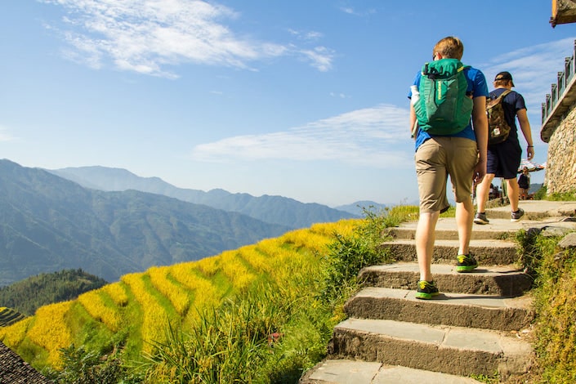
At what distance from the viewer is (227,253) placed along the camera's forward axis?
29.0 feet

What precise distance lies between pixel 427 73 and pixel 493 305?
2.03 meters

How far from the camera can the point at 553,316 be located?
2.86 metres

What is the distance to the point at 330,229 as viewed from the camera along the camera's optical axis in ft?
28.2

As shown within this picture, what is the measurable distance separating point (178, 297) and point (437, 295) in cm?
507

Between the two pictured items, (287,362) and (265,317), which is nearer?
(287,362)

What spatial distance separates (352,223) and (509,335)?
5.28 m

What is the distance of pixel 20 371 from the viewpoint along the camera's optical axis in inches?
145

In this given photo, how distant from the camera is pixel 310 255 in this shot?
23.4ft

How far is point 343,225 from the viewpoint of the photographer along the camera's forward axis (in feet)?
27.6

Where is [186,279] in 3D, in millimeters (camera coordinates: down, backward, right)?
(1736, -8086, -2002)

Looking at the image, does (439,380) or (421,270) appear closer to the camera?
(439,380)

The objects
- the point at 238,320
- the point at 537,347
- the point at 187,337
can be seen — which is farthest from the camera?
the point at 187,337

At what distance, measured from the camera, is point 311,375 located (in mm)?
3131

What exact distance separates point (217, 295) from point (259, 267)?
942mm

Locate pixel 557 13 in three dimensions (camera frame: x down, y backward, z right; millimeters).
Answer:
(-1476, -3383, 2229)

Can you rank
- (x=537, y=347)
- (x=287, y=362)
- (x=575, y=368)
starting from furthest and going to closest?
1. (x=287, y=362)
2. (x=537, y=347)
3. (x=575, y=368)

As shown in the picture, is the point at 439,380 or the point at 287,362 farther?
the point at 287,362

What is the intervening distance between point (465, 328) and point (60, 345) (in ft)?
22.4

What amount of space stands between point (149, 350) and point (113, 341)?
1.40 meters

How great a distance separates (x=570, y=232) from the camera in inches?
149

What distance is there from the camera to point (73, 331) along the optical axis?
755 centimetres

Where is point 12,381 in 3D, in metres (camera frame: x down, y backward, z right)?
(1.65, -3.57, -2.40)
